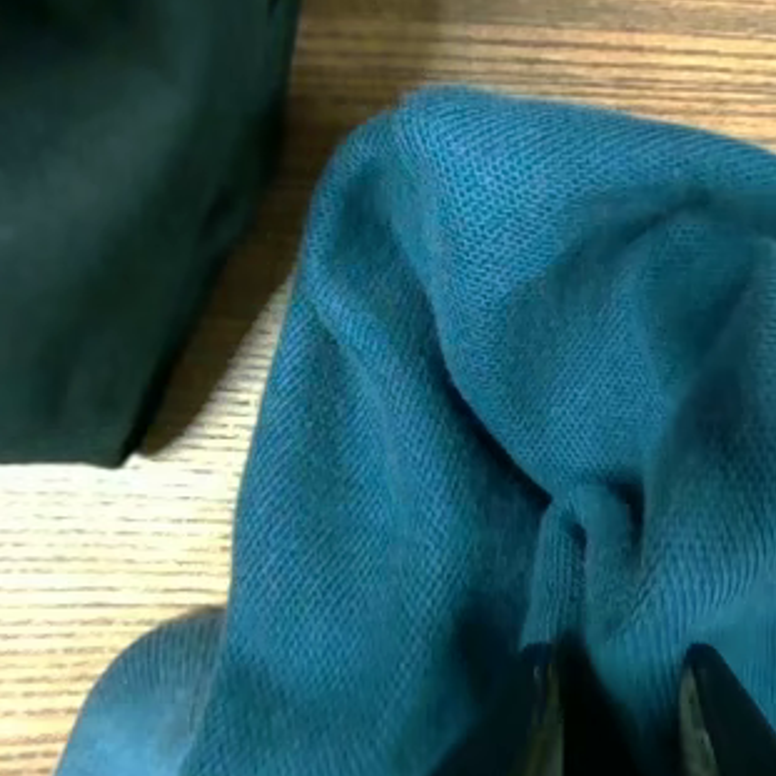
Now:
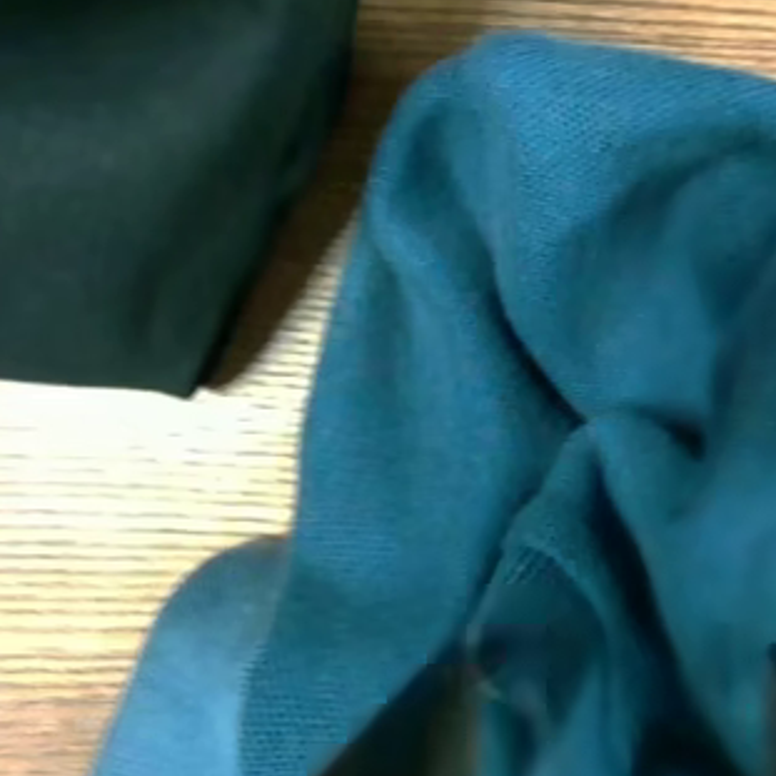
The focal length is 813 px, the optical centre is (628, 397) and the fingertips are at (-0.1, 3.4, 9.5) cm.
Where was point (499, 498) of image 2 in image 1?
[447, 577]
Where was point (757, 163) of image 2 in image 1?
[706, 222]
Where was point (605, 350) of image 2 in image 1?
[556, 415]
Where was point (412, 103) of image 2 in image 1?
[344, 162]
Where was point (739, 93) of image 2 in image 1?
[685, 151]
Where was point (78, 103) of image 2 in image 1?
out of view
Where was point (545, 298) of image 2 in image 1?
[489, 365]
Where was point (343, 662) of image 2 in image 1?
[281, 764]
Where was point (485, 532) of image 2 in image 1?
[431, 615]
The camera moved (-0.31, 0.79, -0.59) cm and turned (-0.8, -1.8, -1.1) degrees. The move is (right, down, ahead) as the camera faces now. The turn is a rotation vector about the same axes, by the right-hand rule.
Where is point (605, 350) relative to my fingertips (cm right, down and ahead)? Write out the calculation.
Match in image 1: (556, 415)
Lens distortion: small
Without the rotation = (556, 415) rotated by (0.8, 1.8, 1.1) degrees = (581, 402)
Parallax in y = 402 - 350 = 52 px
Pixels from centre = 402 - 397 = 5 px
Depth = (focal length × move down - pixels from centre × move ahead) / parallax = (813 × 0.79 - 5 × (-0.59)) / 52 = (642.27 - (-2.95)) / 52 = 645.22 / 52 = 12.4 cm
Right of the camera = (x - centre x) × depth / focal length = (605 - 628) × 12.4 / 813 = -0.4 cm
Down from the camera = (y - centre y) × depth / focal length = (350 - 397) × 12.4 / 813 = -0.7 cm
From the fingertips = (right, down, depth) - fingertips = (-0.4, -0.7, 12.4) - (-0.1, 3.4, 9.5) = (-0.3, -4.1, 2.9) cm
Is that point where the fingertips would close? no
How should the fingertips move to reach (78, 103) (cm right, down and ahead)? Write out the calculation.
Match in image 1: out of view, so can't triangulate
Depth ≈ 9.4 cm
Right of the camera ≈ -6.5 cm
Down from the camera ≈ -3.5 cm
From the fingertips = (right, down, depth) - fingertips = (-6.5, -3.5, 9.4) - (-0.1, 3.4, 9.5) = (-6.4, -6.9, -0.1) cm
Is that point where the fingertips would close? no
